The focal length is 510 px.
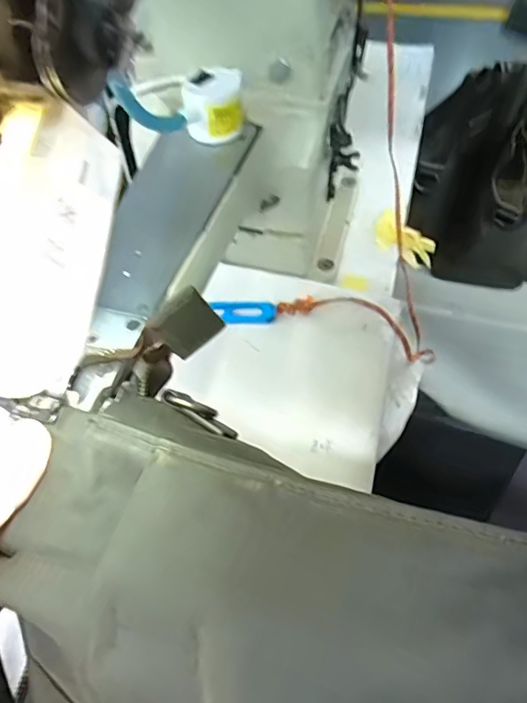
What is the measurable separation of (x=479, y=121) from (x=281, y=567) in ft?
1.95

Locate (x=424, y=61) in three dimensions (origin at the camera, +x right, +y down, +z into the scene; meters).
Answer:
(0.214, -0.386, 0.679)

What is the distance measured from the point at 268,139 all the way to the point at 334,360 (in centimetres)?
16.7

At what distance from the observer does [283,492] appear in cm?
16.9

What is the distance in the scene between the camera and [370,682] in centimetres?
13.9

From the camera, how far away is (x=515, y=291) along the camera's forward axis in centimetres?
71.7

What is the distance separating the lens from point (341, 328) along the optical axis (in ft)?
1.33

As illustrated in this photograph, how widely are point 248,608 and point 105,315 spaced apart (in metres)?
0.15

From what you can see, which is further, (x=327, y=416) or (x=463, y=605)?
(x=327, y=416)

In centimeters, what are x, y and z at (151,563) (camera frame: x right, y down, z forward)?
(-3.5, 6.7, 16.0)

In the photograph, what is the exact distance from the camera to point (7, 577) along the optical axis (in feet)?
0.58

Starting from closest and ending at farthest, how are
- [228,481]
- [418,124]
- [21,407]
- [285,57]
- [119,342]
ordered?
[228,481]
[21,407]
[119,342]
[285,57]
[418,124]

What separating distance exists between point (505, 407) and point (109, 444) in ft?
2.48

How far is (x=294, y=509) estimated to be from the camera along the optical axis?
0.16m

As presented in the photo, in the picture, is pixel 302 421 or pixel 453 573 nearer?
pixel 453 573

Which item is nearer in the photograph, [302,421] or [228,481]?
[228,481]

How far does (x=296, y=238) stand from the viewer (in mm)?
417

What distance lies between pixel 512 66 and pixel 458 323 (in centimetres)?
32.7

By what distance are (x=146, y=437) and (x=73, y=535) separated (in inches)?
1.73

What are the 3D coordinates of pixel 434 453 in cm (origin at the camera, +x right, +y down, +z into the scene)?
(15.8, 9.4, 47.0)

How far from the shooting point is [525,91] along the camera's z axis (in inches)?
24.96

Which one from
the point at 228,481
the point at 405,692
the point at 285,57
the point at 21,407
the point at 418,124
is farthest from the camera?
the point at 418,124

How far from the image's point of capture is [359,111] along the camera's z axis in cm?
55.3
